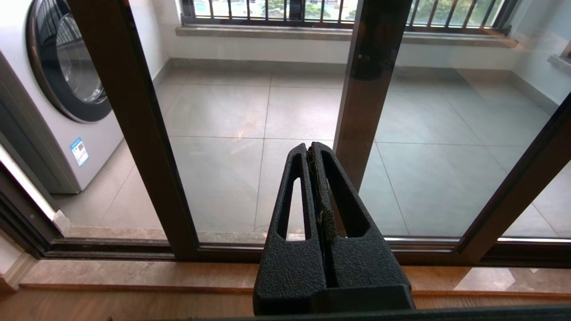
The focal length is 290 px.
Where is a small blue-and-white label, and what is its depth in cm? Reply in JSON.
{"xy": [78, 146], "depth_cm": 104.7}
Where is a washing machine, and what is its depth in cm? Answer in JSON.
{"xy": [60, 128], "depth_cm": 95.8}
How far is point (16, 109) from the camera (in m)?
0.856
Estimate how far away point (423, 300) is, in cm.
93.9
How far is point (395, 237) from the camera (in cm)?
90.5
